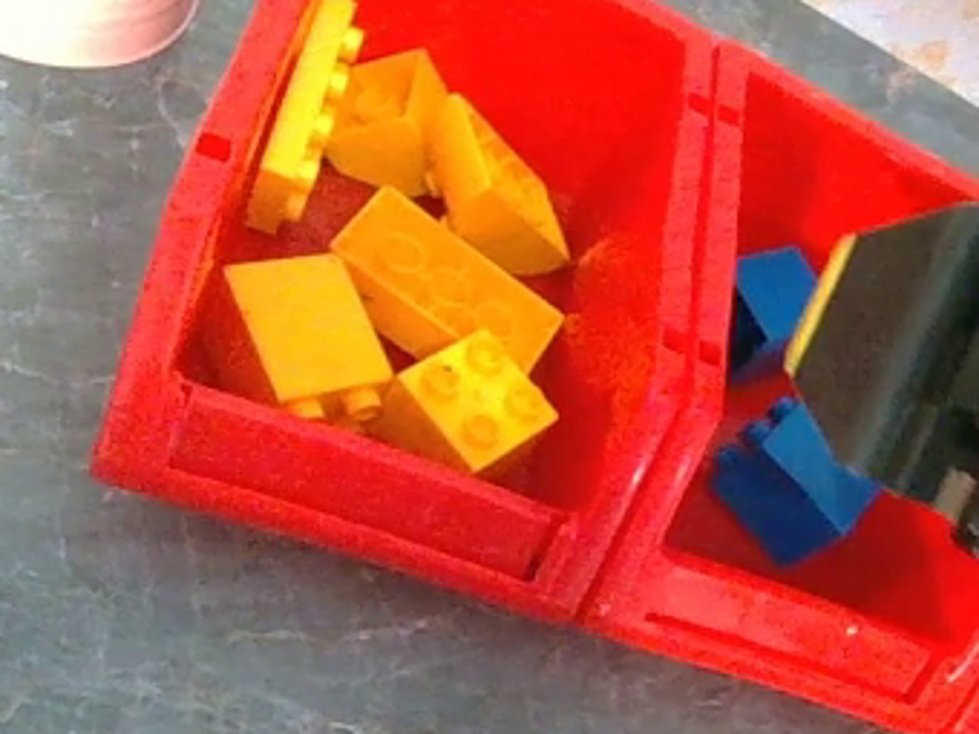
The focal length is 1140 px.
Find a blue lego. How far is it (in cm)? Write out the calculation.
Position in the image: (781, 485)
Endpoints: (744, 430), (840, 540)
Size in the image = √((840 - 744)² + (540 - 430)²) = 146 px
Real size ≈ 4.5 cm
Depth = focal length × real size / size in the image = 1140 × 4.5 / 146 = 35.1 cm
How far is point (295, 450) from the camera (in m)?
0.26
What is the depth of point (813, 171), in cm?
36.9
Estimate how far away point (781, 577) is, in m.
0.36
